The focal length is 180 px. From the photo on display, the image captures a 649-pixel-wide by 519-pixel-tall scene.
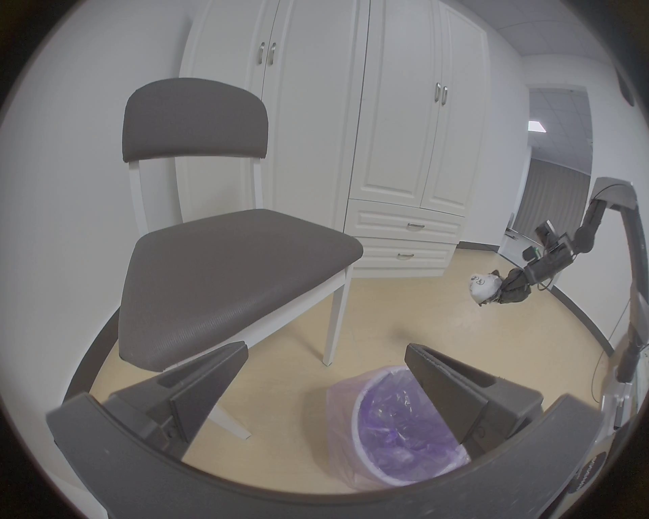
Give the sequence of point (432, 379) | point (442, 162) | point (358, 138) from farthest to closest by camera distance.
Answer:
point (442, 162) > point (358, 138) > point (432, 379)

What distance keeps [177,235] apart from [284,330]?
50.5cm

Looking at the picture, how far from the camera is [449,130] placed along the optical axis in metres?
0.635

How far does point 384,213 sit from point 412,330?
22.01 inches

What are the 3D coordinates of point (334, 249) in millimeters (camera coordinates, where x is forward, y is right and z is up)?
(286, 17, 18)

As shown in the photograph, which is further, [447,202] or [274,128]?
[447,202]

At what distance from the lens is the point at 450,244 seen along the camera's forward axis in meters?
0.974

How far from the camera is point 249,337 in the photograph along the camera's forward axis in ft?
0.658

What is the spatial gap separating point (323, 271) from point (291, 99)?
72.1cm

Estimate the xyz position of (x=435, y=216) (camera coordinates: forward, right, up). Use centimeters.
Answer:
(86.1, 61.8, 24.4)

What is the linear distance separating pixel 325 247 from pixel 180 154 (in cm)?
40.6

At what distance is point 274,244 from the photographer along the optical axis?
0.282 metres

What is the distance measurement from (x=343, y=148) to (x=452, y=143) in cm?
59.1

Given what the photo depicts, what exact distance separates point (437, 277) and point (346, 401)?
1146 mm

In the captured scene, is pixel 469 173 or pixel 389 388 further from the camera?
pixel 469 173

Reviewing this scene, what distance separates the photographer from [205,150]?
1.090 feet

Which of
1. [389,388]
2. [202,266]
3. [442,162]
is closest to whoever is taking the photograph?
[202,266]

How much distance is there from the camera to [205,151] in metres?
0.336

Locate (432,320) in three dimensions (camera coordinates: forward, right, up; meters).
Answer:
(0.738, 0.525, -0.292)

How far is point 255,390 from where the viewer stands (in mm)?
424

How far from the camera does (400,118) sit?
0.604m

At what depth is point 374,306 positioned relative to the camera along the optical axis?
0.814m

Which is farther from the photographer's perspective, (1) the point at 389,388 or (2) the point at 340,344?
(2) the point at 340,344
